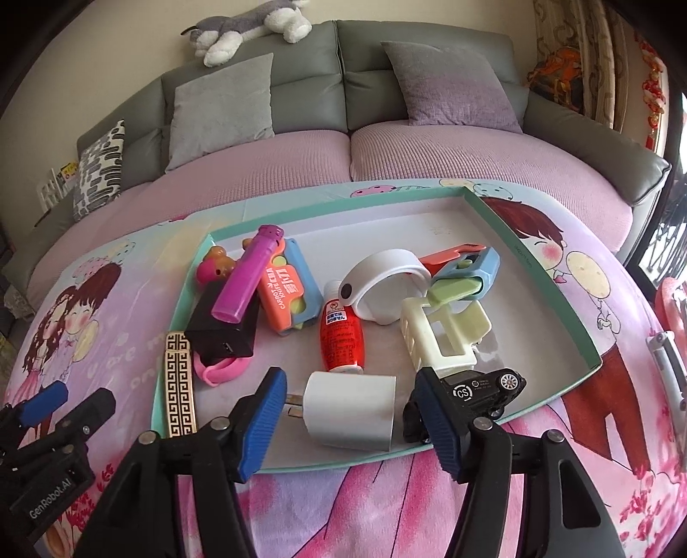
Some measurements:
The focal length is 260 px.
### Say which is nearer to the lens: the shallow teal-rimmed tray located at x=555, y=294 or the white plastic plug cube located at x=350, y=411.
white plastic plug cube

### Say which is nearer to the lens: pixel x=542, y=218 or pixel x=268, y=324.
pixel x=268, y=324

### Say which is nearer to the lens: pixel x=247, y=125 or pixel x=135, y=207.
pixel x=135, y=207

